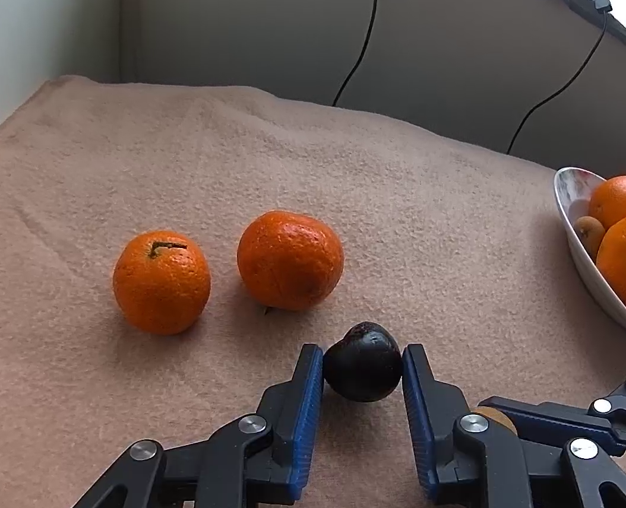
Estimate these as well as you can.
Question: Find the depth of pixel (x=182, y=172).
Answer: Approx. 18.0 cm.

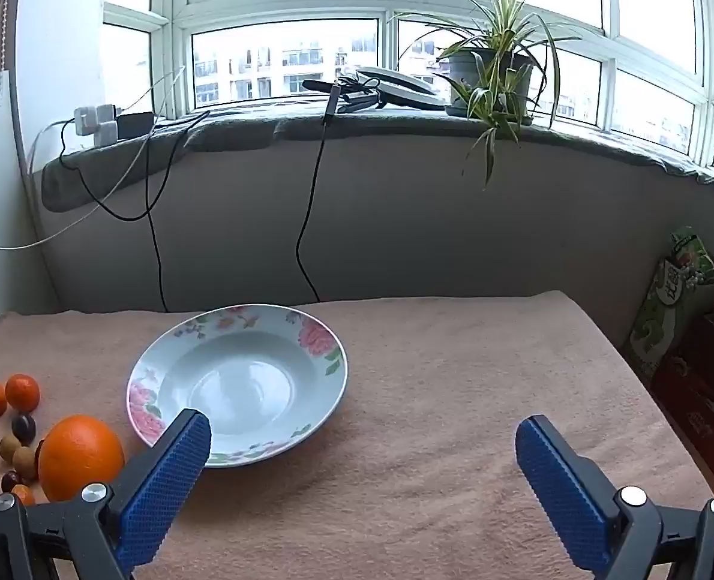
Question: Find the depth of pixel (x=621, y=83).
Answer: Approx. 105.3 cm.

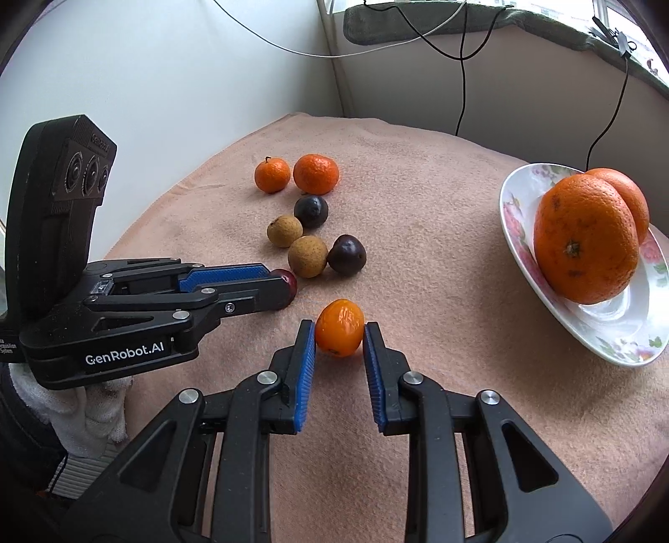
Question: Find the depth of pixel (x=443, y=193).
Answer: Approx. 19.6 cm.

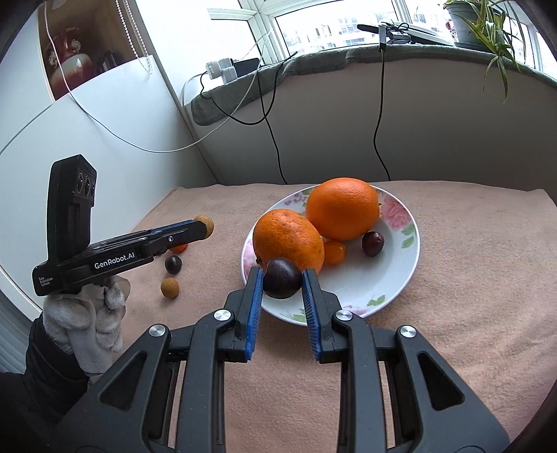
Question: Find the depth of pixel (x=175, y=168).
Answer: Approx. 52.9 cm.

